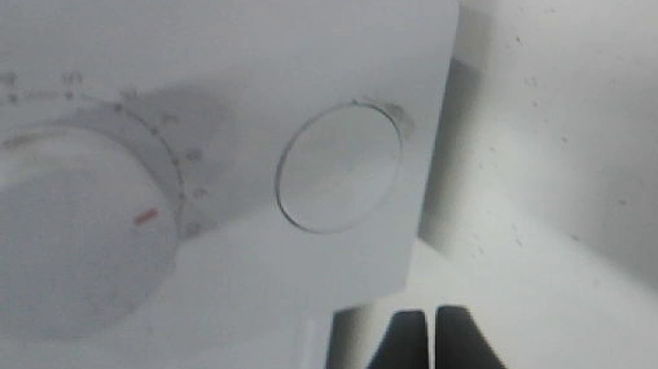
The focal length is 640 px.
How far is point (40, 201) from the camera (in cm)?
10.4
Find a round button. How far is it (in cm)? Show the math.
Position in the image: (341, 161)
Opposite edges: (288, 217), (387, 118)
Size in pixels = √((387 - 288)² + (217 - 118)²) = 140 px
Real size ≈ 3.4 cm
Depth = focal length · real size / size in pixels = 640 · 3.4 / 140 = 15.5 cm
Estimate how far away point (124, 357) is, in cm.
14.6
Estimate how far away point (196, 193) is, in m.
0.137
